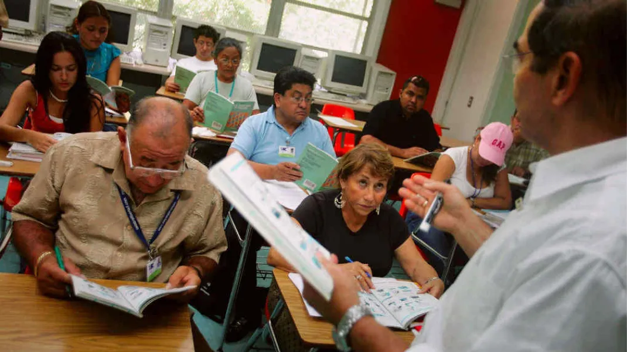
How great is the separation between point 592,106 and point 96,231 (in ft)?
5.01

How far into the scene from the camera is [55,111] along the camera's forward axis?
288 cm

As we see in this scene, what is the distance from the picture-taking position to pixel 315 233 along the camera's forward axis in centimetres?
218

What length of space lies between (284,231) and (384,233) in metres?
1.58

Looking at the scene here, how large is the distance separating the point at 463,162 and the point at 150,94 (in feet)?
15.3

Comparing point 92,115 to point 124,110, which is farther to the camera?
point 124,110

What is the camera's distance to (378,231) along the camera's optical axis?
2279 millimetres

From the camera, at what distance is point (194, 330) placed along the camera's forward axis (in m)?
1.60

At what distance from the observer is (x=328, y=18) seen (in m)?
7.09

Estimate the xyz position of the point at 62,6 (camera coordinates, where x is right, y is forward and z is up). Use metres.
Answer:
(-2.84, 5.38, 1.91)

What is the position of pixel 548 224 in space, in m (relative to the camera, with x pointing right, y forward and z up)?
(0.35, 0.71, -0.07)

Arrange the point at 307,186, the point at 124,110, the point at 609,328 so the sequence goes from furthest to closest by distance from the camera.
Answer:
the point at 124,110 → the point at 307,186 → the point at 609,328

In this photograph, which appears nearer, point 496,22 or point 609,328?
point 609,328

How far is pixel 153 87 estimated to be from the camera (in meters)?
6.42

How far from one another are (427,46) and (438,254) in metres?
5.15

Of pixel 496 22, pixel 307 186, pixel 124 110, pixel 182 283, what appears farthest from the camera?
pixel 496 22

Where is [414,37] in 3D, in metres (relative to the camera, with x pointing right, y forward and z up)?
(1.55, 7.30, 2.12)

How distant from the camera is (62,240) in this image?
1682mm

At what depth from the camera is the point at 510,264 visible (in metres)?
0.74

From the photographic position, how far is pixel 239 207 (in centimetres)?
72

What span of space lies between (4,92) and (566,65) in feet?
21.9

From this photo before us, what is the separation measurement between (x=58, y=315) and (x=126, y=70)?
5366 mm
